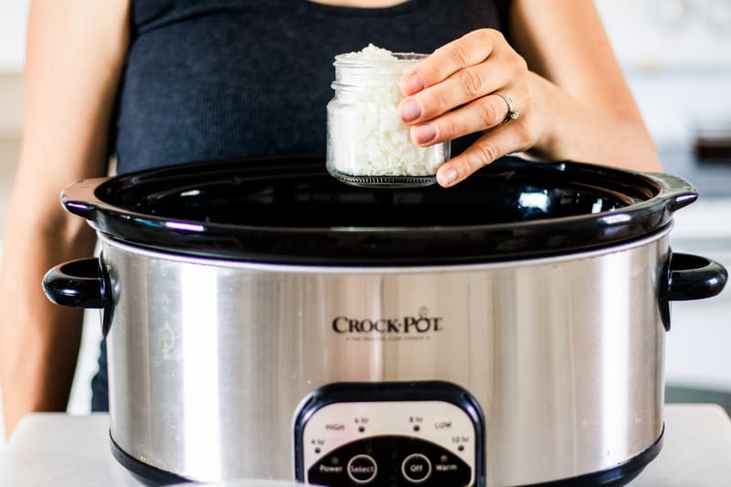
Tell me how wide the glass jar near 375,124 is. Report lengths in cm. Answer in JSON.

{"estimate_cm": 8.0}

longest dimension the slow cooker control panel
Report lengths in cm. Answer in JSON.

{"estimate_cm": 10.6}

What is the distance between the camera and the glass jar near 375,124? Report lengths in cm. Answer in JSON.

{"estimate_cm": 91.7}

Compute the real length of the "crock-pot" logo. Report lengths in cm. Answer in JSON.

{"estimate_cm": 6.1}

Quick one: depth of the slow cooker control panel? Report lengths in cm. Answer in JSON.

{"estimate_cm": 79.9}

